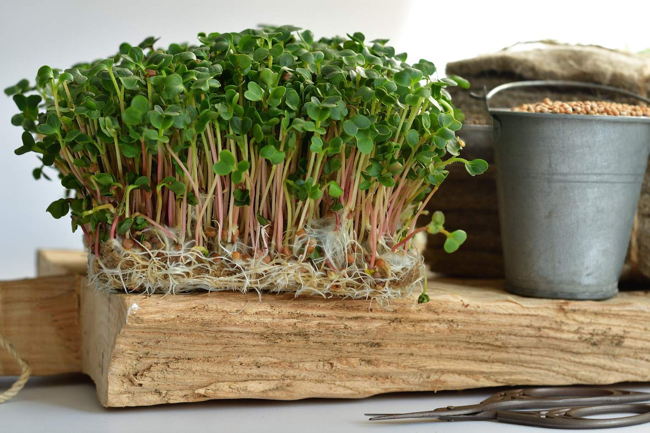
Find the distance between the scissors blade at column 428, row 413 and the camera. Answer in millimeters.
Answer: 316mm
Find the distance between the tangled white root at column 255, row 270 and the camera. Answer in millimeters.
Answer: 318mm
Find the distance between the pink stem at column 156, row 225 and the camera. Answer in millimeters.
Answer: 312mm
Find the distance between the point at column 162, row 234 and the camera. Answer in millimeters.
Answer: 316mm
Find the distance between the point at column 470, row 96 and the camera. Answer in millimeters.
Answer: 420mm
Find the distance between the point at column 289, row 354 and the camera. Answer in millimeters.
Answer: 326mm
